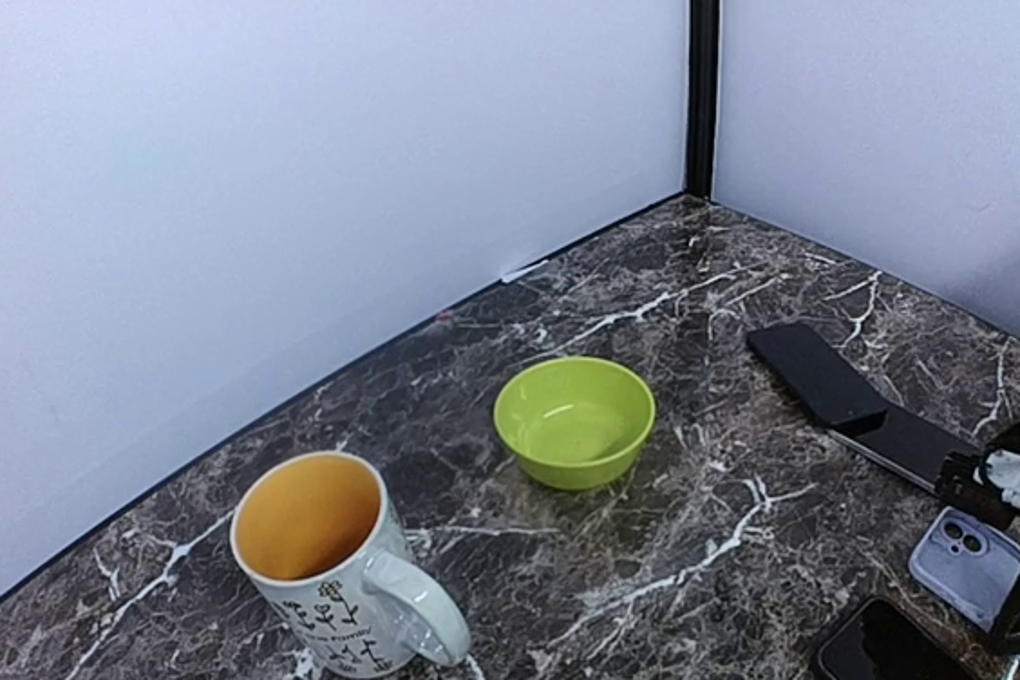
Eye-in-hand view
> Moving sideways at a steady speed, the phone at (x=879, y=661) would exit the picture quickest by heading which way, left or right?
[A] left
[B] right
B
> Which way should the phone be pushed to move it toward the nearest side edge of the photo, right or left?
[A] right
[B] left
A
